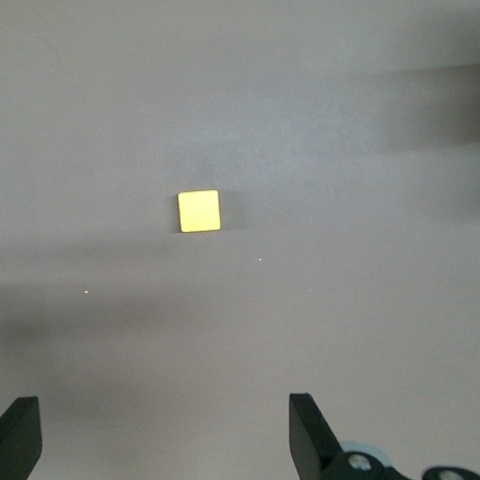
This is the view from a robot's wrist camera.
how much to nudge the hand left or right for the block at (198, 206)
About 2 cm to the right.
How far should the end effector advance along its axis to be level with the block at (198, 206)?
Around 38 cm to go.
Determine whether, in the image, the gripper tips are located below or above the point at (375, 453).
The gripper tips appear above the point at (375, 453) in the image.
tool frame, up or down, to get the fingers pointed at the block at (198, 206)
You'd move up.
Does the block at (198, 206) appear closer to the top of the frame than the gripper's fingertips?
Yes.
